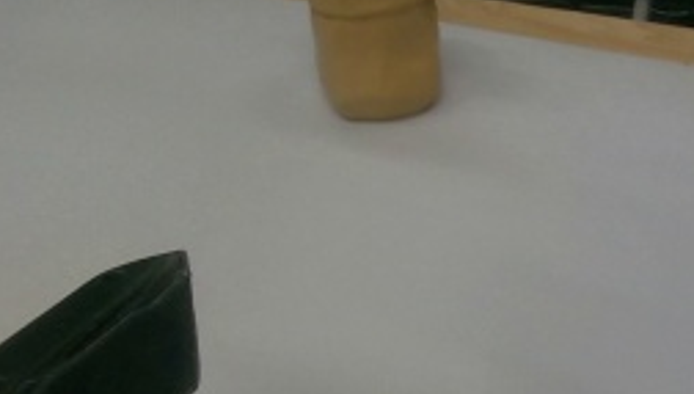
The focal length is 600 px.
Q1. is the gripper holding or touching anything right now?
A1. no, the visible dark finger doesn't appear to be holding or touching anything.

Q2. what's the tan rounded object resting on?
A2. it's resting on a plain light grey surface.

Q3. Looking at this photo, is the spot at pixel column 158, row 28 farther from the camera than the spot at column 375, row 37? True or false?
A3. True.

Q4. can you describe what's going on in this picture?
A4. a slightly blurry view looks over a mostly bare grey surface, with a tan, rounded object cut off by the top edge. a dark gripper finger pokes in at the bottom left, and a light wooden edge runs along the top right with something dark beyond it.

